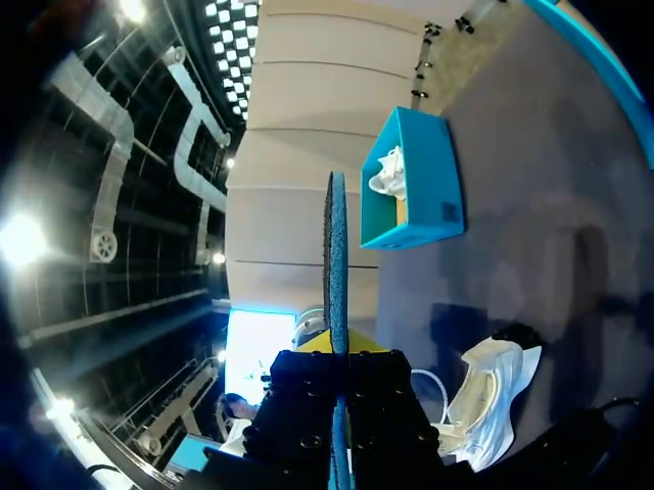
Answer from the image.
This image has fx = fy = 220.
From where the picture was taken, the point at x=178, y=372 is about 3.46 metres away.
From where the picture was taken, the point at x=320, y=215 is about 1.86 metres away.
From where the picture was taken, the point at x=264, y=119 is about 1.86 metres away.
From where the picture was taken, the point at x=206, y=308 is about 4.96 metres away.
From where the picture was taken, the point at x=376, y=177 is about 0.66 metres away.
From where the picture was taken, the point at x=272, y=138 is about 1.90 metres away.
